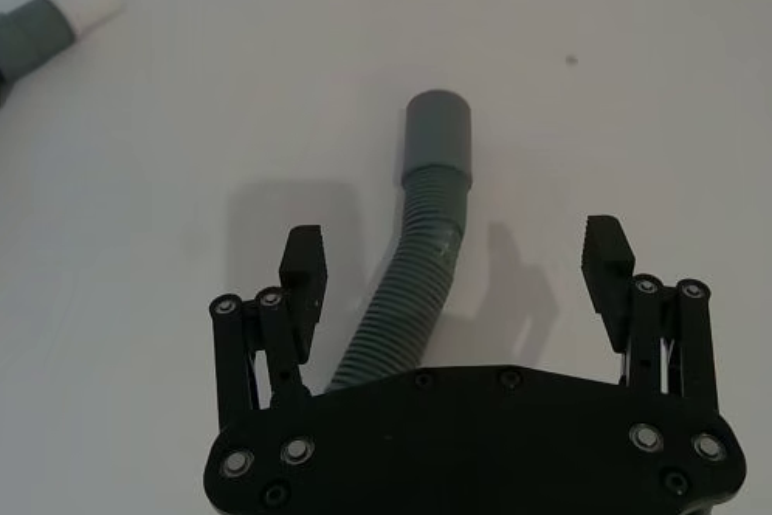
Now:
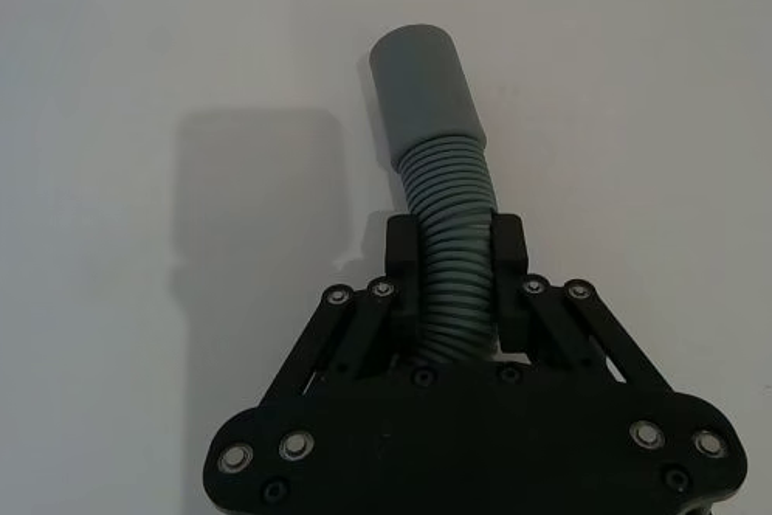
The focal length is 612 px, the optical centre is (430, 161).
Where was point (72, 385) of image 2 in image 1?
[188, 324]
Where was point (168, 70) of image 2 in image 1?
[263, 119]
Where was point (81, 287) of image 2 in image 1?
[197, 262]
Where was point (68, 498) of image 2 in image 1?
[184, 394]
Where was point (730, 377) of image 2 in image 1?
hidden
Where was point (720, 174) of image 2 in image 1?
[656, 216]
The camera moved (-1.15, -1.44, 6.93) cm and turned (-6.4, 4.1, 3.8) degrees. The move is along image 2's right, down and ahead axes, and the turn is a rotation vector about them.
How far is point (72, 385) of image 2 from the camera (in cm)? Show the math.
Match in image 1: (188, 324)
Lens distortion: small
Without the rotation = (188, 324) rotated by (6.4, -4.1, -3.8) degrees = (152, 274)
Parallax in y = 274 - 385 = -111 px
Pixels from centre = 274 - 161 = 113 px
Depth = (focal length * move down - pixels from centre * move ahead) / parallax = (612 * (-1.44) - 113 * 6.93) / (-111) = (-881.28 - 783.09) / (-111) = -1664.37 / (-111) = 15.0 cm
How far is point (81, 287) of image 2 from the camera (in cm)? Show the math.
Match in image 1: (197, 262)
Lens distortion: small
Without the rotation = (197, 262) rotated by (6.4, -4.1, -3.8) degrees = (154, 212)
Parallax in y = 212 - 287 = -75 px
Pixels from centre = 212 - 161 = 51 px
Depth = (focal length * move down - pixels from centre * move ahead) / parallax = (612 * (-1.44) - 51 * 6.93) / (-75) = (-881.28 - 353.43) / (-75) = -1234.71 / (-75) = 16.5 cm
